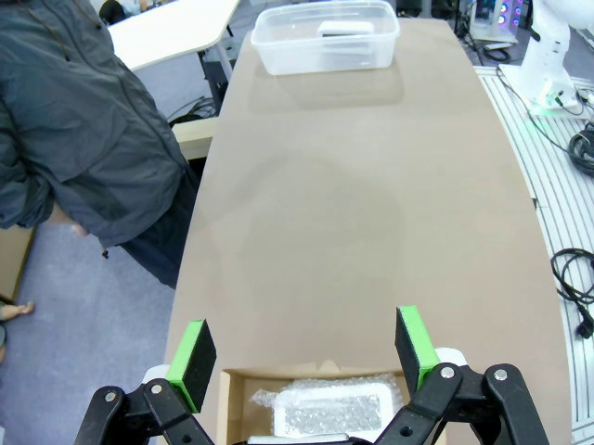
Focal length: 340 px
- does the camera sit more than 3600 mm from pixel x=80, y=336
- Nope
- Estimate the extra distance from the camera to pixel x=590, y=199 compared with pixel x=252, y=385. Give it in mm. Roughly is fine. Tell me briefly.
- by 186 mm
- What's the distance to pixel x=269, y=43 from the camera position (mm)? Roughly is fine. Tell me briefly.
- Roughly 644 mm.
